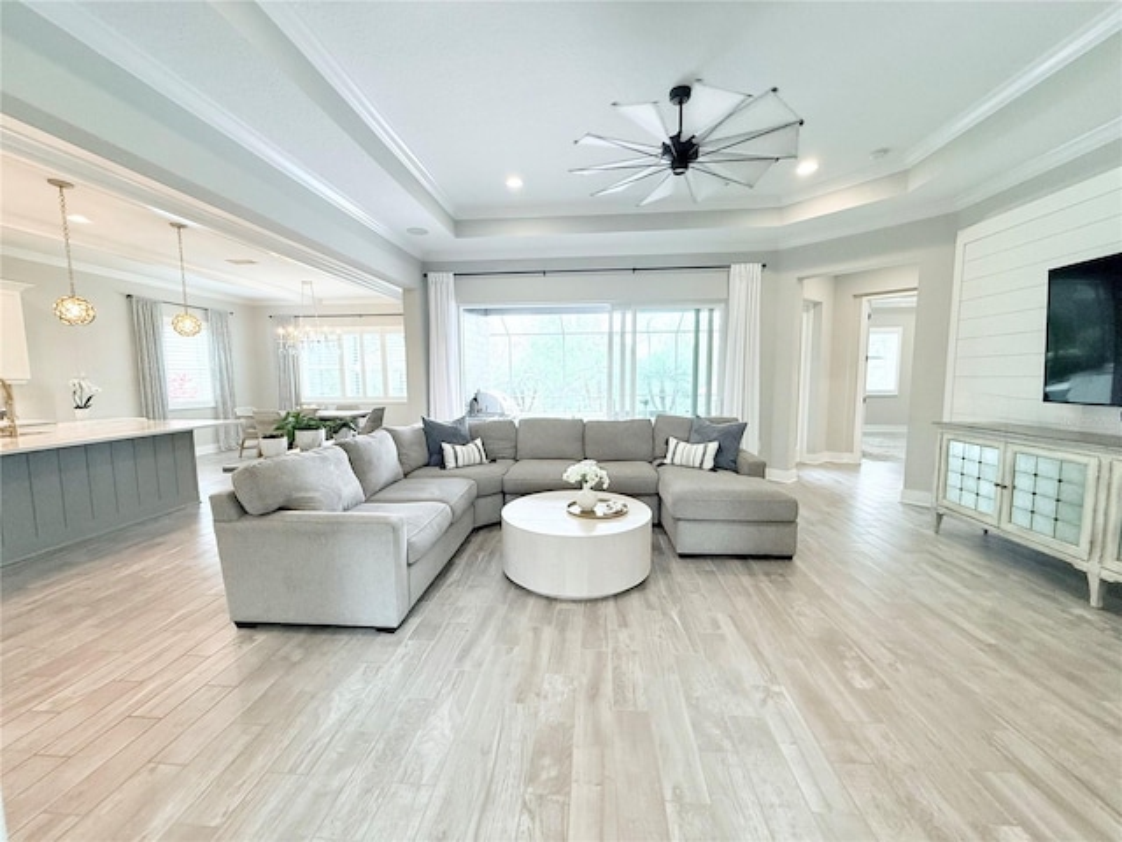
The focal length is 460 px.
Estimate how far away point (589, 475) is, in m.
3.056
